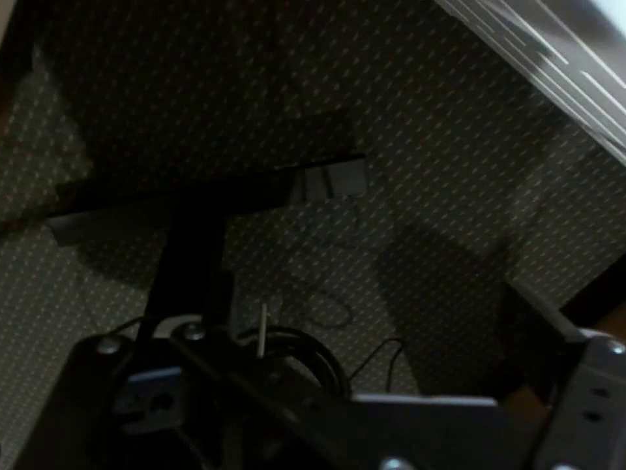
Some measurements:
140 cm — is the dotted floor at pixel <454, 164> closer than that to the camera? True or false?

True

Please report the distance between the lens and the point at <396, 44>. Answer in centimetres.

84.4 cm

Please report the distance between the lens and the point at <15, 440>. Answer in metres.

1.312 m

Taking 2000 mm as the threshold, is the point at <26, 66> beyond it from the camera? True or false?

False

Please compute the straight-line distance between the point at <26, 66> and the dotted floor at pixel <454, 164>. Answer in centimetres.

81.0 cm

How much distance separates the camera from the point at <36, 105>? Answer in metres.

0.840 m

